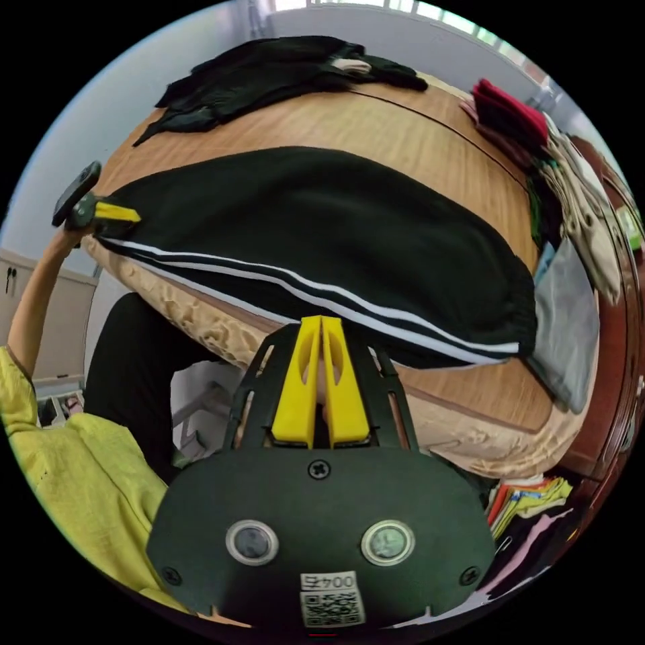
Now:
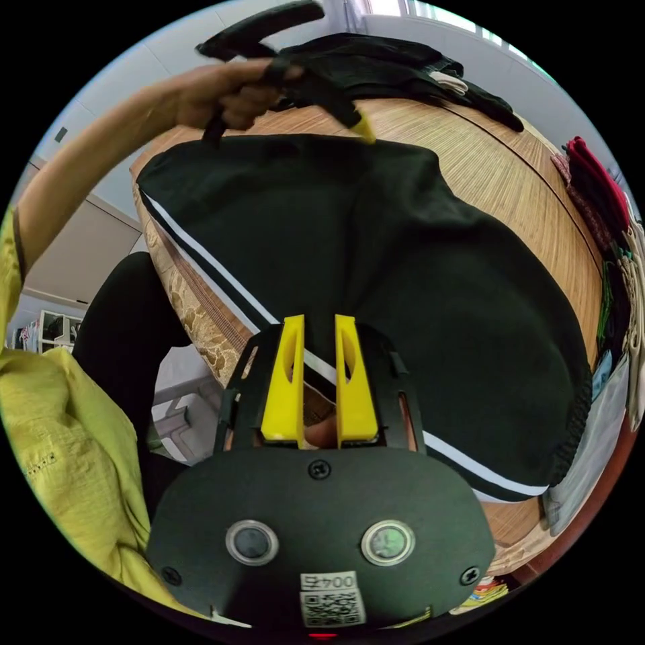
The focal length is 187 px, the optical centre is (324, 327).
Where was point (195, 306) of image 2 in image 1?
[191, 302]
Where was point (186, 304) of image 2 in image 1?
[182, 304]
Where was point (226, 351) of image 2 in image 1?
[228, 323]
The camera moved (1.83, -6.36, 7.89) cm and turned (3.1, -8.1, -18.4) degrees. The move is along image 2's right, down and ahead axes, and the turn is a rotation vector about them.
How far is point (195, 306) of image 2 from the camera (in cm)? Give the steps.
Match in image 1: (191, 302)
Lens distortion: too large to triangulate
Depth by eye ≈ 23.4 cm
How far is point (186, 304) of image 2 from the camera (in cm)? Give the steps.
Match in image 1: (182, 304)
Lens distortion: too large to triangulate
Depth by eye ≈ 24.3 cm
